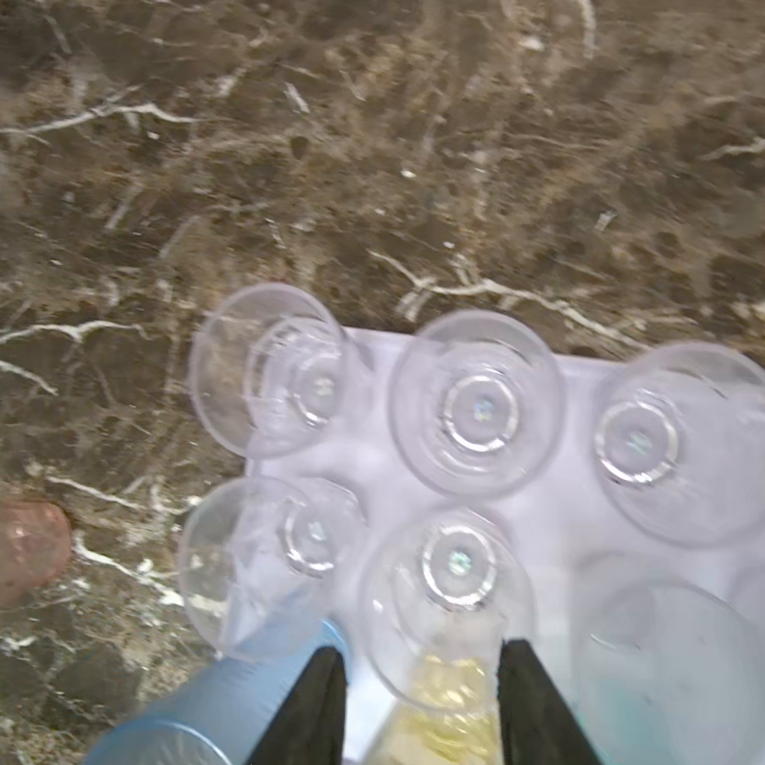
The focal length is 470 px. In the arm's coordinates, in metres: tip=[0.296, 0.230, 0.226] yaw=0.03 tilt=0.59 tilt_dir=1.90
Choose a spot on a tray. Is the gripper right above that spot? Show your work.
Tray: at (560, 522)
Spot straight below the gripper: (482, 516)
Error right in the picture ≈ 0.049 m
Error up in the picture ≈ -0.002 m
Picture right, in the arm's axes = (cos(yaw), sin(yaw)) = (cos(0.03), sin(0.03)) = (1.000, 0.030)
Picture up, in the arm's axes = (-sin(yaw), cos(yaw)) = (-0.030, 1.000)
Move = error right * picture right + error up * picture up = 0.049 * (1.000, 0.030) + (-0.002) * (-0.030, 1.000) = (0.049, -0.001) m
Goal = tip + move = (0.296, 0.230) + (0.049, -0.001) = (0.345, 0.229) m
Distance to move = sqrt(0.049^2 + (-0.001)^2) = 0.049 m
Lined up (within 0.02 m)? 0.049 >= 0.02, so no
